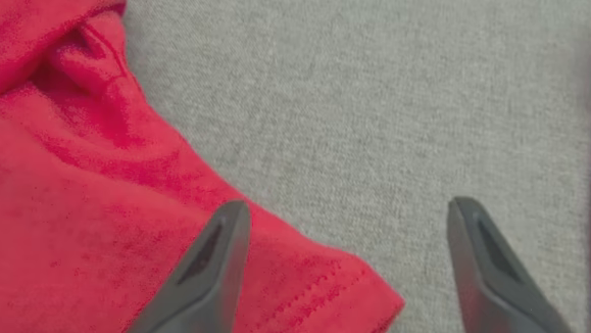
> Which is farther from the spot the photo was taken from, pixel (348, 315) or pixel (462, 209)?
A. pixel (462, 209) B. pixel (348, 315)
B.
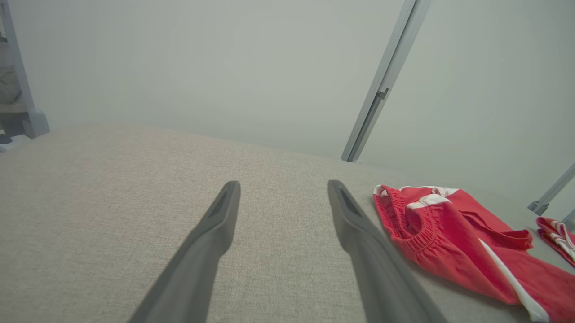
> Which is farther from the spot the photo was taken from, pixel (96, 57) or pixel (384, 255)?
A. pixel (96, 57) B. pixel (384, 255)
A.
